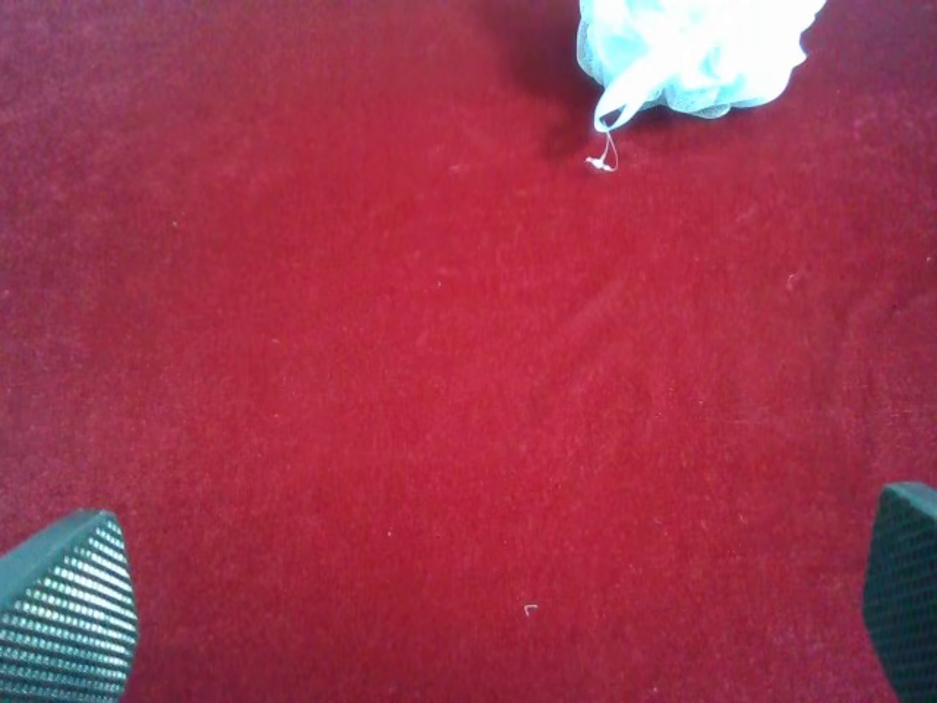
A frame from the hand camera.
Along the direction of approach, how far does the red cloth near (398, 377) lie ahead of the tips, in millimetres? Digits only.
278
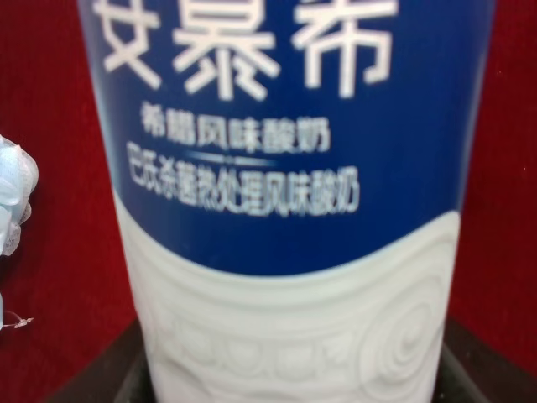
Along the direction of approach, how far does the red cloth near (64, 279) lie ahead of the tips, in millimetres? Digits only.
231
